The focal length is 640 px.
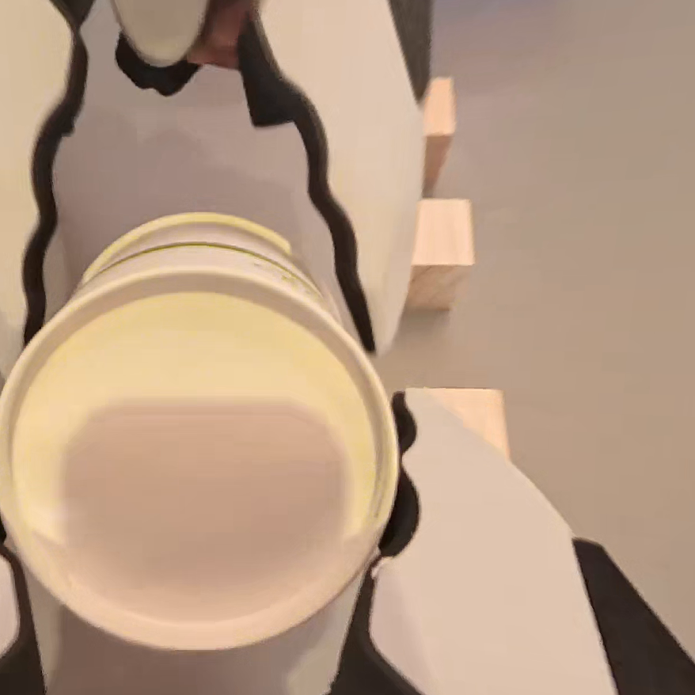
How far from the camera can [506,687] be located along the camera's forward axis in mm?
69

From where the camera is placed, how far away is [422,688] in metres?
0.067

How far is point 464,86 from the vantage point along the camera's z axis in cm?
44.4

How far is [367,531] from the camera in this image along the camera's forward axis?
0.323 feet

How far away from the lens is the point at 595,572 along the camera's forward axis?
8.9 cm

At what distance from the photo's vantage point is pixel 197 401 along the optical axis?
91 mm

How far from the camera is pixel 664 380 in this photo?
1.178 ft

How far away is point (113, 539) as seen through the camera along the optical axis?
89 millimetres

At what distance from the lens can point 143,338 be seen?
90mm
